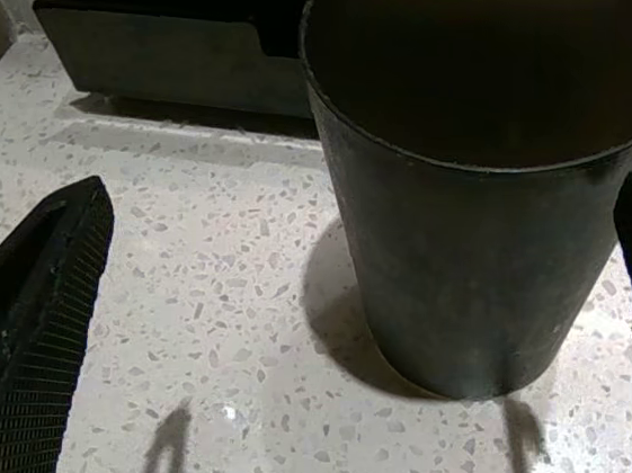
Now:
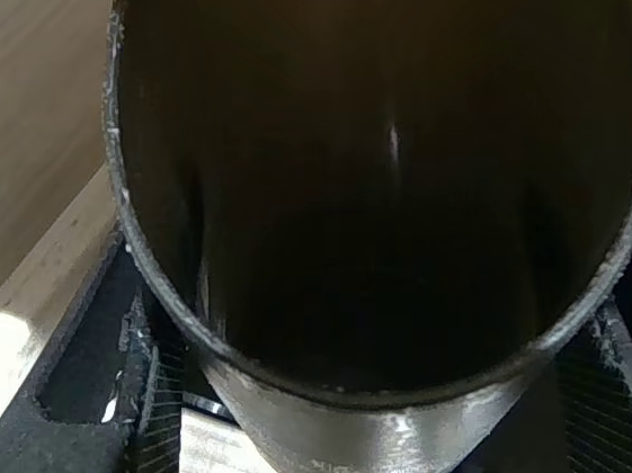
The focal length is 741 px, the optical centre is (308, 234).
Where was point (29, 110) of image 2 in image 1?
out of view
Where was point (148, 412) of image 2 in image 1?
on the gripper
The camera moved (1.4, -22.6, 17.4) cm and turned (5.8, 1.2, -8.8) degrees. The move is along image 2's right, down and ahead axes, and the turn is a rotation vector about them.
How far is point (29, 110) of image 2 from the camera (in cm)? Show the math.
Same point in image 1: out of view, so can't triangulate
Depth ≈ 21.0 cm
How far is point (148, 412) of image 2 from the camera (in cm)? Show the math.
Same point in image 1: it moves with the camera, so can't triangulate
Depth ≈ 7.4 cm
